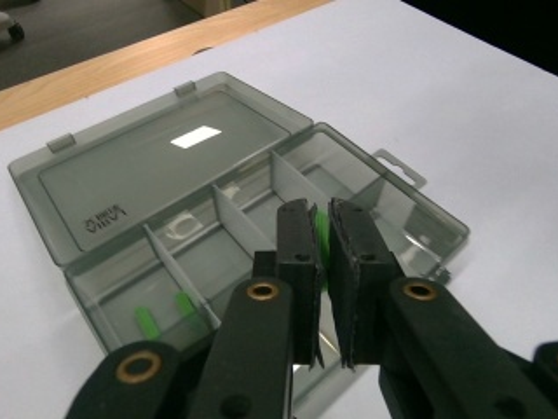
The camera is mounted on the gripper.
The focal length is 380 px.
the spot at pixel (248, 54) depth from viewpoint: 40.4 cm
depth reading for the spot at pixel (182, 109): 33.9 cm
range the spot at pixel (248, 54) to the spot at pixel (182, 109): 11.3 cm
